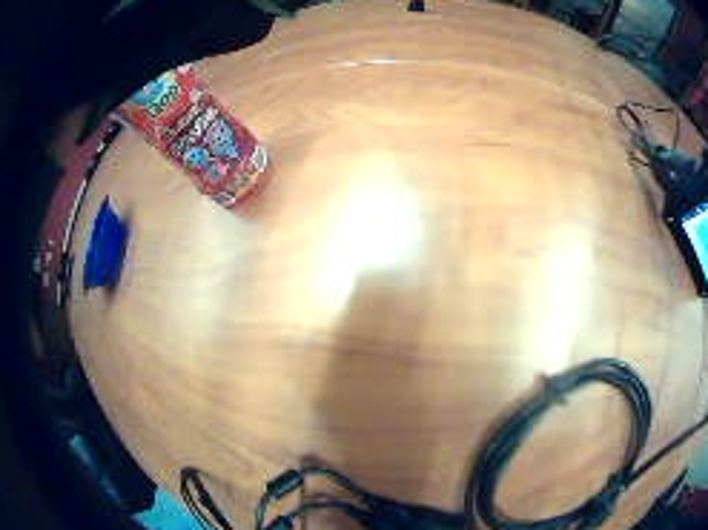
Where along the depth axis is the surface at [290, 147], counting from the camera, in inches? Around 7.1 in.
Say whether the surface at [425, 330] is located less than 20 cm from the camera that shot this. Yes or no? yes
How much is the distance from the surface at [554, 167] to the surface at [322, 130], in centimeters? I get 19.3 cm.
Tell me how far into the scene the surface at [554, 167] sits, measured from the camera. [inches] Maybe 4.2 in.
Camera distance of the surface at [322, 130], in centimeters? Its depth is about 17.5 cm.
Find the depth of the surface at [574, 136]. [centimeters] Its depth is about 10.6 cm.
